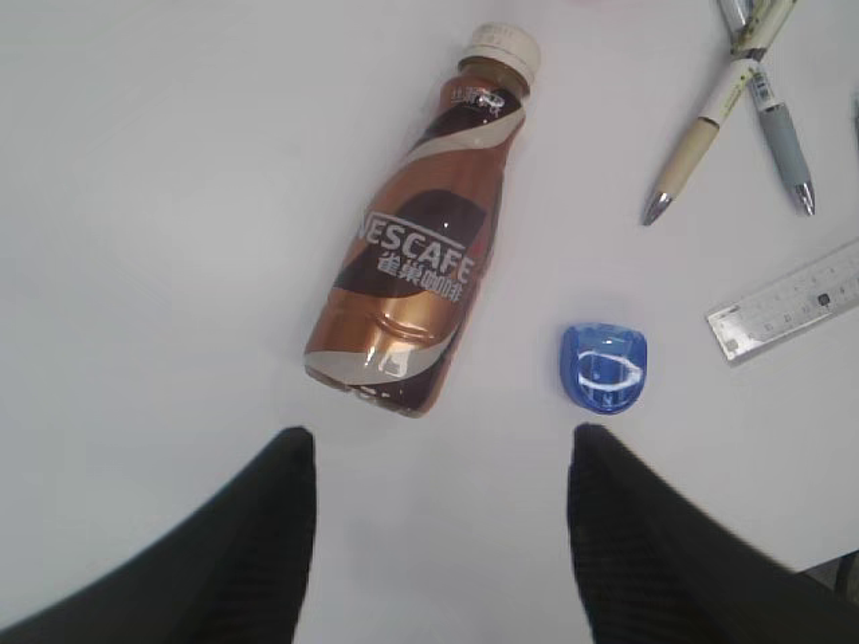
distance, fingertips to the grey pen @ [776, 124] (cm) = 28
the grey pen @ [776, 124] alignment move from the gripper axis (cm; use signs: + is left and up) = (-16, 4)
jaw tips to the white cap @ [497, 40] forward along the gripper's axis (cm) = 19
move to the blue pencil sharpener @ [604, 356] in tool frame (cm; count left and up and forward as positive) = (-7, -6, 17)
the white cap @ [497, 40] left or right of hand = right
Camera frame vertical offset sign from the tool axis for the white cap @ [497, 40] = up
